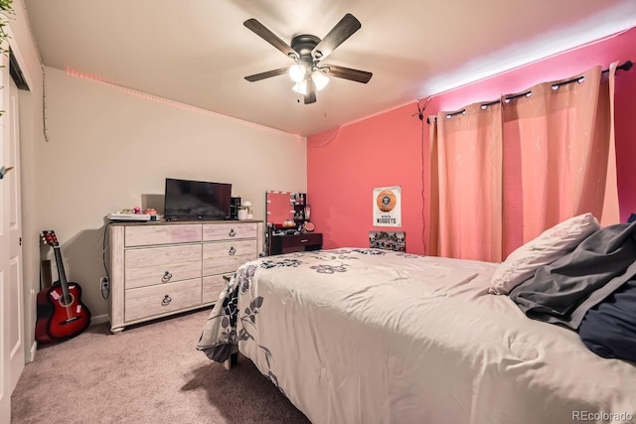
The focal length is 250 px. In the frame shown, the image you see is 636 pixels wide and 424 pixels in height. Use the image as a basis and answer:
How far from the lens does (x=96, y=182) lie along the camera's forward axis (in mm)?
2592

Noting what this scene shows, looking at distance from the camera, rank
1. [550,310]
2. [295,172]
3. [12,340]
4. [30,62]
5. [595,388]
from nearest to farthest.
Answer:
[595,388] < [550,310] < [12,340] < [30,62] < [295,172]

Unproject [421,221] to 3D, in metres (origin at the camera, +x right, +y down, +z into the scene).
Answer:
(1.25, 0.12, 3.04)

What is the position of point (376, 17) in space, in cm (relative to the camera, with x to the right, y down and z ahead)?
(40, -135, 176)

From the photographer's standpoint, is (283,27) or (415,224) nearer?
(283,27)

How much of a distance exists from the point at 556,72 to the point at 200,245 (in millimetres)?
3720

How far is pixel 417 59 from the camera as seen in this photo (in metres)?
2.26

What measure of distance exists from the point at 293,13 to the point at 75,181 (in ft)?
8.43

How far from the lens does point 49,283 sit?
7.48 ft

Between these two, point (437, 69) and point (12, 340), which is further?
point (437, 69)

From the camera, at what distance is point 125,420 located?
1329 millimetres

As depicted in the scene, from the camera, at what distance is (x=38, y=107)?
224cm

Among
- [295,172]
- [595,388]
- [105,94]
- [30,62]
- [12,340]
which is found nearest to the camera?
[595,388]

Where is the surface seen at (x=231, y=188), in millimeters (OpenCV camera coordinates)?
(-1147, -315, 3338)

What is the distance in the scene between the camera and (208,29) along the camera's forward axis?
73.2 inches

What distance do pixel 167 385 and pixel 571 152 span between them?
11.1 ft

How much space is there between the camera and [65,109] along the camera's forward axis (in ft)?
8.02

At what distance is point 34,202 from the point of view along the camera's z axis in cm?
215

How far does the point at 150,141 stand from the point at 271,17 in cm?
205

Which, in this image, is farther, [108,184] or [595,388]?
[108,184]

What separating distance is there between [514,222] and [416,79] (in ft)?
5.53

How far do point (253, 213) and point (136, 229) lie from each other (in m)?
1.64

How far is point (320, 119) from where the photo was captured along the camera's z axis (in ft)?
12.1
